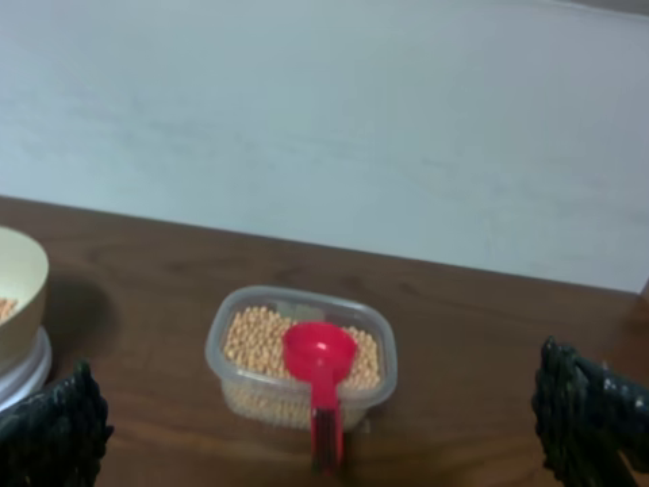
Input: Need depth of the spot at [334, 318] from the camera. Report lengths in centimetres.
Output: 42.6 cm
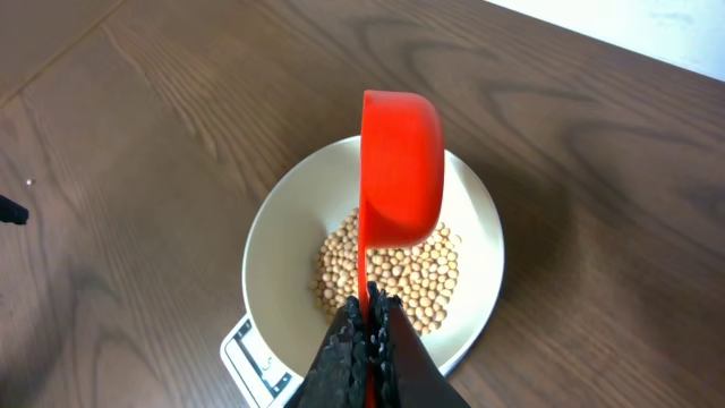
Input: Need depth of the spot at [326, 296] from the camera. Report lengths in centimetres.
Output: 28.0 cm
